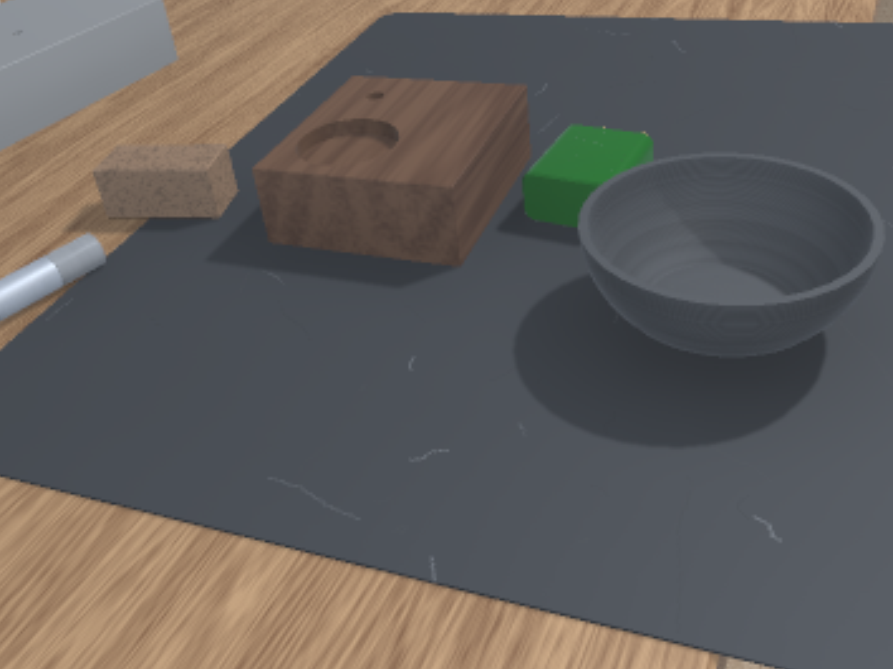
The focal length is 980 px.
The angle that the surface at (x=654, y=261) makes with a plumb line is 48 deg.
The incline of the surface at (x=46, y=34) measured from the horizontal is 2 deg.
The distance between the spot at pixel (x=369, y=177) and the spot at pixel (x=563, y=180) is 8 cm.
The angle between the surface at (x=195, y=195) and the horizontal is 90 deg.
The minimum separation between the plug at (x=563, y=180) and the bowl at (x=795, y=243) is 2 cm.
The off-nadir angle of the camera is 53 deg.
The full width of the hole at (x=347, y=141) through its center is 4 cm.
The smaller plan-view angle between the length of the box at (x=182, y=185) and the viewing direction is 76 deg.
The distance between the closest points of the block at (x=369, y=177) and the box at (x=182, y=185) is 3 cm.
